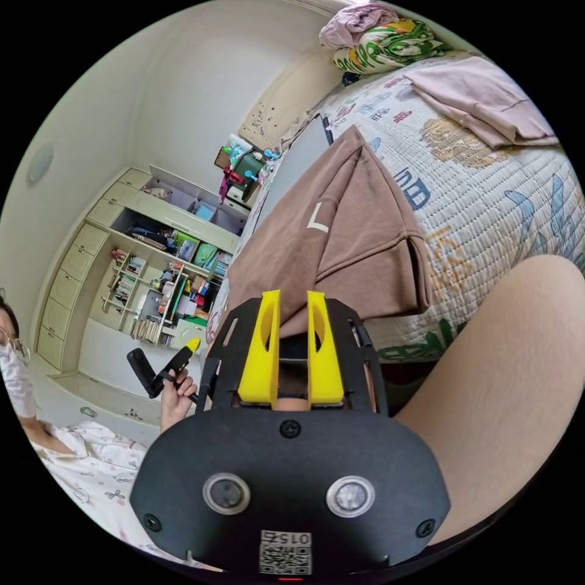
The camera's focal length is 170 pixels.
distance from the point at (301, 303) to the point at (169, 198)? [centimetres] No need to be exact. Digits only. 443
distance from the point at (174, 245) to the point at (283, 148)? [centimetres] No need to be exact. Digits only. 263
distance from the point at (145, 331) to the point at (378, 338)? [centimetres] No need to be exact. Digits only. 325
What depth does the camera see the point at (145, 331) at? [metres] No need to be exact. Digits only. 2.23
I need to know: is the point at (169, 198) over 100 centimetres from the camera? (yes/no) yes
